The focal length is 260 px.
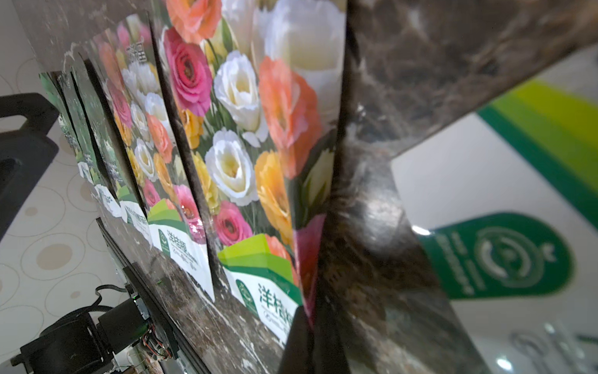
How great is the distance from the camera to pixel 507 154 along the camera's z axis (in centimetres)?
4.6

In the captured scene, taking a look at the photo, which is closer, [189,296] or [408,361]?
[408,361]

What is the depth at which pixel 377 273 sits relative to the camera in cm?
8.4

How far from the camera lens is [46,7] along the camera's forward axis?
0.276 m

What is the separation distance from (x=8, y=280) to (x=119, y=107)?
635 mm

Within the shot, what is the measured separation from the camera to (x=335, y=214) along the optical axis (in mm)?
87

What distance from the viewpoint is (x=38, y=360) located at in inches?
15.14

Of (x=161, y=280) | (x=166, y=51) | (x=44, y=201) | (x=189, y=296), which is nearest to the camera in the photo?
(x=166, y=51)

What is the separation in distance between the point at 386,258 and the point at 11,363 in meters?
0.530

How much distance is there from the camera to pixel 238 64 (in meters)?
0.089

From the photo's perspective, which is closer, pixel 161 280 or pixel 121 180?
pixel 121 180

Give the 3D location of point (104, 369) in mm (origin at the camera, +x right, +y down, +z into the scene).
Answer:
(-293, 257, 430)

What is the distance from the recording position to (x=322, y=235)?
0.314 feet

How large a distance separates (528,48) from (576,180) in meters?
0.022

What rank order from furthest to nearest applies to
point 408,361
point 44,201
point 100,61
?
point 44,201
point 100,61
point 408,361

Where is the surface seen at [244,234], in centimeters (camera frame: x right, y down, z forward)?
(-2.7, 2.1, 13.2)

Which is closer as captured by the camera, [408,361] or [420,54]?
[420,54]

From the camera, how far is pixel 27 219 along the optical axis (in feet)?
1.898

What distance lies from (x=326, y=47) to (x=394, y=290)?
0.225 ft

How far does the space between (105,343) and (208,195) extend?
17.27 inches

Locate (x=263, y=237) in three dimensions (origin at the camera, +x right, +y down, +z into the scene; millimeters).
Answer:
(-15, 20, 119)

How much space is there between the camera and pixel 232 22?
0.273 feet

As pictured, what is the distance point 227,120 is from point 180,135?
2.31 inches
